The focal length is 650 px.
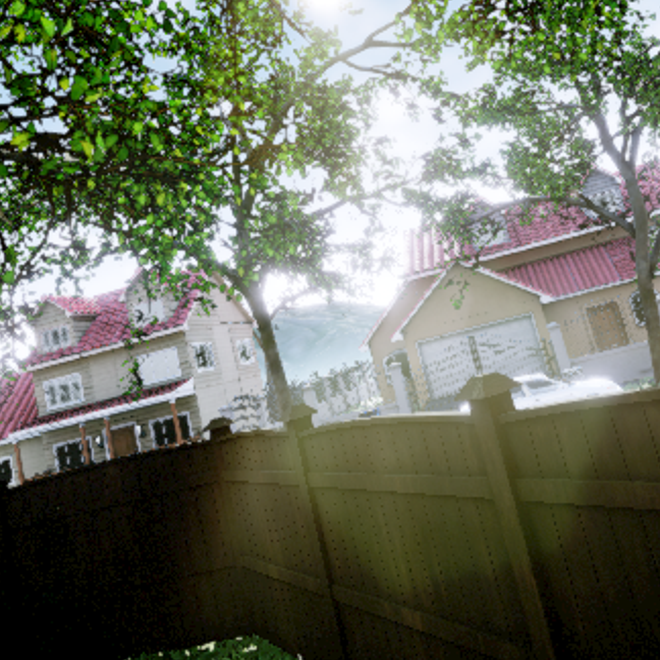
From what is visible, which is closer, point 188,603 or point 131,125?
point 131,125

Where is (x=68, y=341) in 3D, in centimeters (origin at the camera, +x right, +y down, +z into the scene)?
(-1232, 25, 3312)

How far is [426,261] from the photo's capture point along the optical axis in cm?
3414

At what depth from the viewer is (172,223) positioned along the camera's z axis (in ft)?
31.3

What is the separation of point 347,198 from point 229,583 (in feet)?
51.0

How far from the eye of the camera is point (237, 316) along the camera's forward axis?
3766 cm

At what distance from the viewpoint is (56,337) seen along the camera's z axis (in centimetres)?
3330

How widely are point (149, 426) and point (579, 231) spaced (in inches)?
892

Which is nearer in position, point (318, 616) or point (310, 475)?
point (310, 475)

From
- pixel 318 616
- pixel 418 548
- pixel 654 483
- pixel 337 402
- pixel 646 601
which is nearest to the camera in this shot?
pixel 654 483

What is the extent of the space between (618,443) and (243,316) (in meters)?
35.8

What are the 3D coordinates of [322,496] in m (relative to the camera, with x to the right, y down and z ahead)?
(-0.02, 1.49, 6.36)

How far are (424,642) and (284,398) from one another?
1712 centimetres

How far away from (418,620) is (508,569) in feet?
4.14

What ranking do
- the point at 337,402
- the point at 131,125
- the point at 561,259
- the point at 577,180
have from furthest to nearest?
the point at 337,402 → the point at 561,259 → the point at 577,180 → the point at 131,125

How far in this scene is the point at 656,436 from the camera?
3077 mm

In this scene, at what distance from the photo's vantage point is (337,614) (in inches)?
254

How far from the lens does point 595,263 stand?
30.6 metres

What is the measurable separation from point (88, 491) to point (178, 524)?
1319 mm

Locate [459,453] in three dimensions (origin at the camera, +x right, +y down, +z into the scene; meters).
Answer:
(0.89, 0.79, 4.44)

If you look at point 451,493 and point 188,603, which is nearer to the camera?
point 451,493

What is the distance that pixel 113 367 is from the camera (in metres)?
32.4

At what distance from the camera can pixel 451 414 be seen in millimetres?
4413
